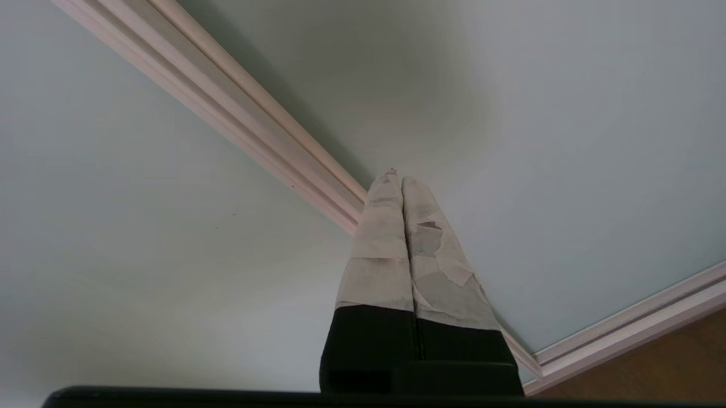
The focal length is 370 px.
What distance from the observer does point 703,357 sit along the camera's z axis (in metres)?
0.745

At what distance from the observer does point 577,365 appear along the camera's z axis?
0.721 meters

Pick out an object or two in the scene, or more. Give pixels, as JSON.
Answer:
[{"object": "pale frame strip", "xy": [255, 119]}]
